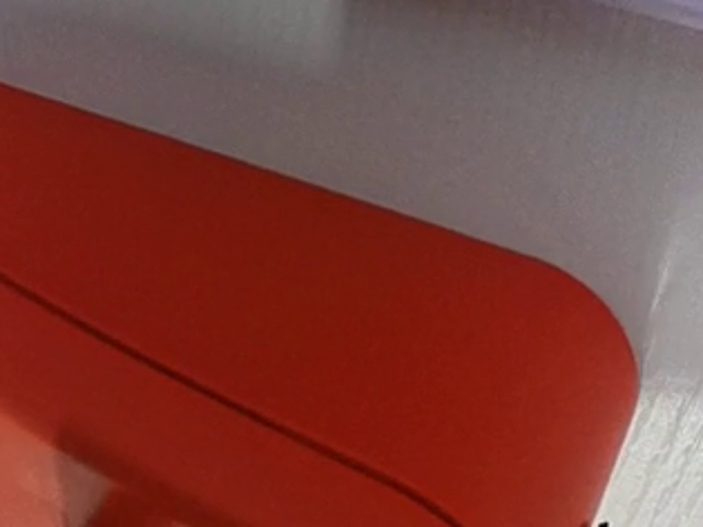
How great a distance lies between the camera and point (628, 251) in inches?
4.14

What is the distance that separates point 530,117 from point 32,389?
75 mm

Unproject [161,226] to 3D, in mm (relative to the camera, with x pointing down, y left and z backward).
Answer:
(-6, 29, -116)

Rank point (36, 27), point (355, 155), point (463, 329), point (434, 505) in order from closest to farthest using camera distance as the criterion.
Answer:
point (434, 505) < point (463, 329) < point (355, 155) < point (36, 27)

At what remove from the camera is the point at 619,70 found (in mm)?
95

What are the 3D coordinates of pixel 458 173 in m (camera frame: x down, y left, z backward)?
(-0.013, -0.016, -0.114)

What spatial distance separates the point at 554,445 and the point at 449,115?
1.95 inches

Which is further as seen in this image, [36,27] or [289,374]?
[36,27]

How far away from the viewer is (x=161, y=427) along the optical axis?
0.084 metres

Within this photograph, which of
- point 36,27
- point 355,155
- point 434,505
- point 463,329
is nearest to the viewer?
point 434,505

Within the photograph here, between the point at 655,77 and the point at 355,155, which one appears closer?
the point at 655,77

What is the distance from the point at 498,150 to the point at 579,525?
5.3cm

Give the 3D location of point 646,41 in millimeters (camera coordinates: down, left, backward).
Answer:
(-28, -38, -91)

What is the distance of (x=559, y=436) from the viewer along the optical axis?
91mm

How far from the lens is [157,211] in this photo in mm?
120

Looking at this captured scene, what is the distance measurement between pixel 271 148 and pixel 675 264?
69 millimetres

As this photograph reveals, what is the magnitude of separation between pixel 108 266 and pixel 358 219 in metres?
0.039

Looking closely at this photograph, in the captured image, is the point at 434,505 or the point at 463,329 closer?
the point at 434,505

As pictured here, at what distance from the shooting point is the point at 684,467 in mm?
115

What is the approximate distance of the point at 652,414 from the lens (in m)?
0.114

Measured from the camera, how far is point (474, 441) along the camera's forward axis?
0.086 meters

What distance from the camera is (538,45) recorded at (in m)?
0.099

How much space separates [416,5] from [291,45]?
2.3 cm
